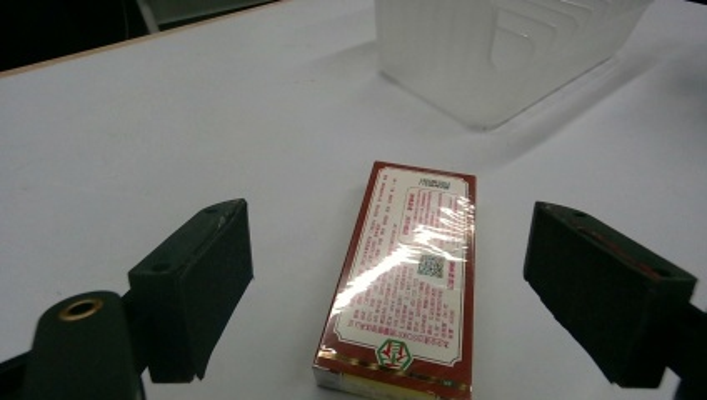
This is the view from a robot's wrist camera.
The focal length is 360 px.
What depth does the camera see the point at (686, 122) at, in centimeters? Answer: 39.1 centimeters
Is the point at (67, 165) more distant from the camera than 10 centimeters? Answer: yes
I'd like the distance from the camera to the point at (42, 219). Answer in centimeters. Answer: 21.6 centimeters
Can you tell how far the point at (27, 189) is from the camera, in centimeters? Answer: 23.0 centimeters
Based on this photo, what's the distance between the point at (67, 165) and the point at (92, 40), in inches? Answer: 58.7 inches
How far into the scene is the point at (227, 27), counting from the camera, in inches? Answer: 20.5 inches
